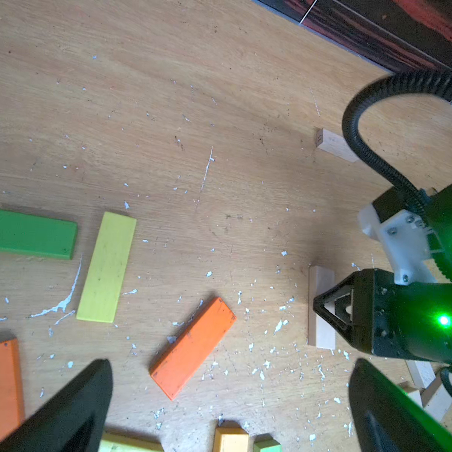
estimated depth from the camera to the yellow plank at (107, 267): 0.222 meters.
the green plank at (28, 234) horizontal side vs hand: Left.
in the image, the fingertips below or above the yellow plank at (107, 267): Below.
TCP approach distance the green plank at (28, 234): 0.119 meters.
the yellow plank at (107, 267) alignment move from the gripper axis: Left 0.103 meters and down 0.041 meters.
